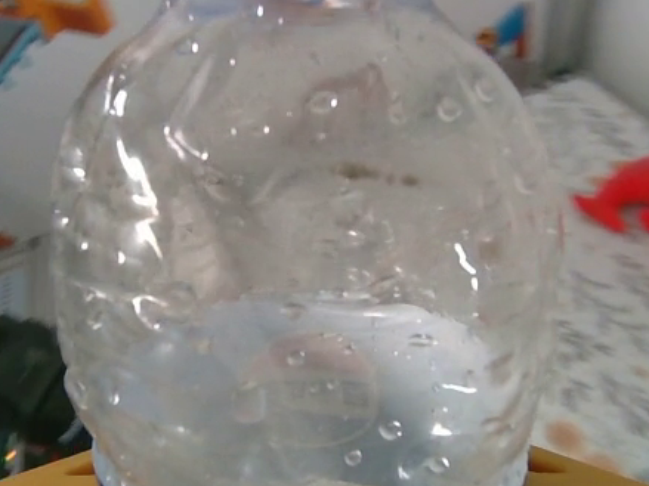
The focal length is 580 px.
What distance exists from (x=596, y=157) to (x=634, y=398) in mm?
327

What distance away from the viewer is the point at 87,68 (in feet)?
2.211

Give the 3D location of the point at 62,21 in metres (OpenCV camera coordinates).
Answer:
(-0.286, -0.242, 0.631)

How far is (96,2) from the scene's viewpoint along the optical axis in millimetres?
631

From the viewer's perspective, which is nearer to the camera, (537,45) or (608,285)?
(608,285)

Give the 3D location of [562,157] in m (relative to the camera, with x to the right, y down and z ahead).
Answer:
(0.297, -0.107, 0.734)

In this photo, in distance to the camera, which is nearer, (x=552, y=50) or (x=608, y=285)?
(x=608, y=285)

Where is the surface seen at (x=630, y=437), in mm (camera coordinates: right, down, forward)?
(259, 165, 491)

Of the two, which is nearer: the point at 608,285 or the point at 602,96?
the point at 608,285

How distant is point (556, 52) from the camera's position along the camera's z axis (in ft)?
2.902

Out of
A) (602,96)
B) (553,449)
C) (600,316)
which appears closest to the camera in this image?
(553,449)

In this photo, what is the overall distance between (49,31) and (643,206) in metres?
0.674

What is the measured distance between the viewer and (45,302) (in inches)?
27.95

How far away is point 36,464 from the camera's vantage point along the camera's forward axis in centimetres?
55.0

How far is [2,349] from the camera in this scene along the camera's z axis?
1.576ft

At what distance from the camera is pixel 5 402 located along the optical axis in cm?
47.3

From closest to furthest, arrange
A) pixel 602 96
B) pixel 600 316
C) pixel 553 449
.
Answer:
pixel 553 449, pixel 600 316, pixel 602 96

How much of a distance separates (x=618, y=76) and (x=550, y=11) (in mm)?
137

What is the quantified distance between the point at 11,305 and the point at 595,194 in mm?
722

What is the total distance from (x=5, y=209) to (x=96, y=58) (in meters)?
0.249

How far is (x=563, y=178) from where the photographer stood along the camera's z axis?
710 mm

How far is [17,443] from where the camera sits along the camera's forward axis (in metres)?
0.571

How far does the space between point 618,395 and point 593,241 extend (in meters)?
0.185
